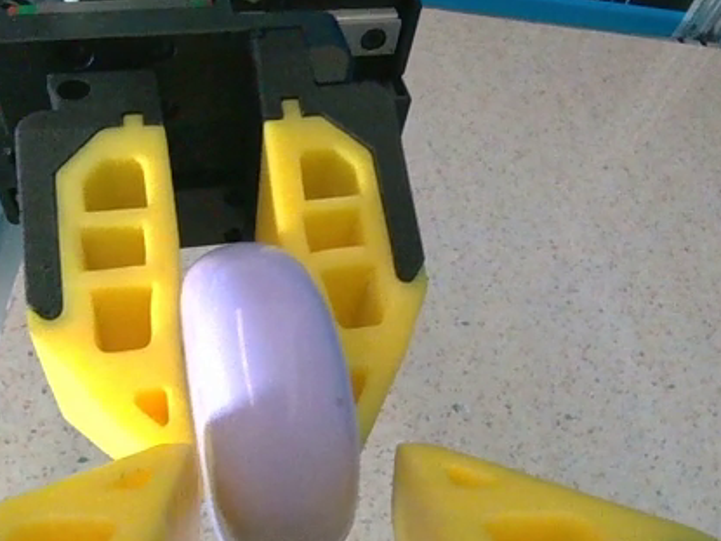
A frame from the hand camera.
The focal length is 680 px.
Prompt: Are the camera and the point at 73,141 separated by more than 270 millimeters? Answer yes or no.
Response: no

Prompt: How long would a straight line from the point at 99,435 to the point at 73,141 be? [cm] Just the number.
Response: 5.0

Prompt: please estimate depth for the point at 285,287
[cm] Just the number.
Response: 9.4

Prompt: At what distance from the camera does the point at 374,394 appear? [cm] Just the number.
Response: 11.4

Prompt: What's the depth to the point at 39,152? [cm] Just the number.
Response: 11.0

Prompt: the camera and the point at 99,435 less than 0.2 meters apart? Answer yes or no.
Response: yes

